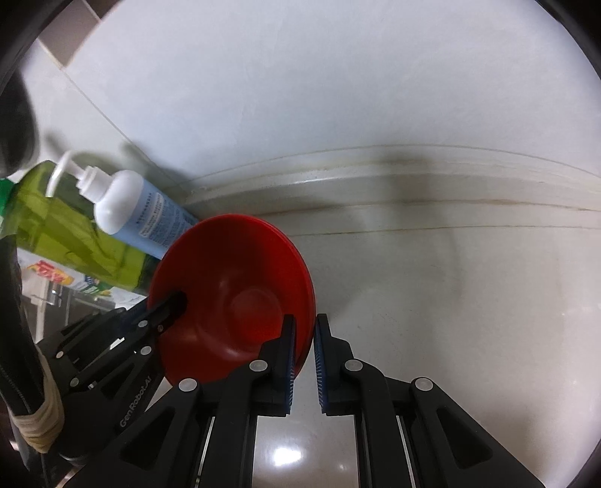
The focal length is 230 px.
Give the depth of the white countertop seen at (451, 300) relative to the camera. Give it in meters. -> 0.157 meters, roughly.
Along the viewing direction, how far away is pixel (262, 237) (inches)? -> About 5.2 inches from the camera.
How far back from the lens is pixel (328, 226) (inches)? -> Estimated at 8.2 inches.
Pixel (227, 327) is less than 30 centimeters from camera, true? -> yep
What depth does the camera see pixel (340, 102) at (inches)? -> Estimated at 4.9 inches.
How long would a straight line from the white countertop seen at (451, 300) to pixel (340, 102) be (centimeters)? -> 16.9 centimeters or so.
